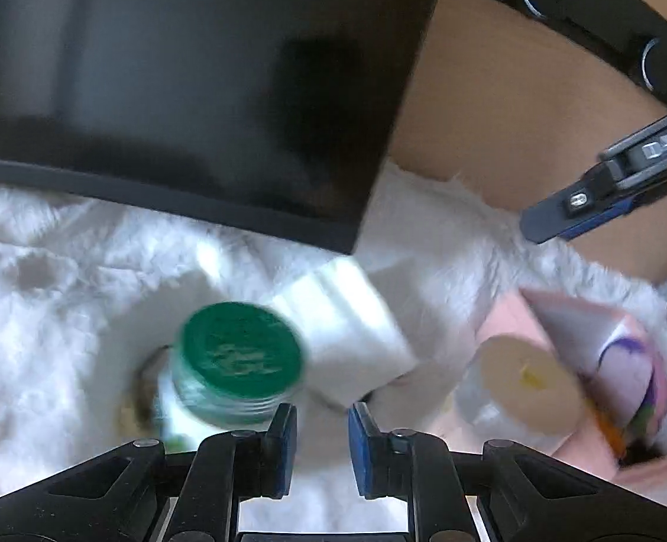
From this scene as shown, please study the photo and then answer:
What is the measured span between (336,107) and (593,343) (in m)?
0.388

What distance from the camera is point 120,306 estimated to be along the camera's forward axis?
0.251 metres

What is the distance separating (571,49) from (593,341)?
1.024 ft

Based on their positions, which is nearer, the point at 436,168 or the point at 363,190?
the point at 363,190

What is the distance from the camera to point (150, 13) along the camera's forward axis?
215 mm

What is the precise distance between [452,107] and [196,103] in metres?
0.242

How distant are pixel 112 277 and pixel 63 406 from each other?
10.9 cm

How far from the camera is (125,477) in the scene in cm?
7.0

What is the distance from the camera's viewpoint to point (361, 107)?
0.251 metres

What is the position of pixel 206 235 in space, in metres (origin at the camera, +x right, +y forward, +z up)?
(-0.099, 0.336, 0.028)

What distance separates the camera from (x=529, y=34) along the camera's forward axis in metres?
0.338

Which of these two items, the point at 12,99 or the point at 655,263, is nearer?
the point at 12,99

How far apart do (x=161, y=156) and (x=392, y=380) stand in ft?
0.710

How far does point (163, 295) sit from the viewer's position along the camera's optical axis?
28.2 centimetres

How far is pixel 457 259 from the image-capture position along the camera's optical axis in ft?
1.242

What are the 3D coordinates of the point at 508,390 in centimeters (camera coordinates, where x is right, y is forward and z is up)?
(8.8, 20.4, -5.9)

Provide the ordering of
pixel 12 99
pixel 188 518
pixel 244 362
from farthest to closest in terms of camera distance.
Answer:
pixel 12 99
pixel 244 362
pixel 188 518

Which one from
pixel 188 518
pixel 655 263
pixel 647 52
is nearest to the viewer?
pixel 188 518

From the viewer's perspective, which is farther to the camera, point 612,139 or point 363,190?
point 612,139

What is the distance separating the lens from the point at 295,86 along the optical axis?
0.799 ft

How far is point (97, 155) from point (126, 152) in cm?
2.1

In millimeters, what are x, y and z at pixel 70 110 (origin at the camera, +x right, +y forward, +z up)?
(-169, 239, 108)

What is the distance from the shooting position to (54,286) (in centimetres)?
24.1
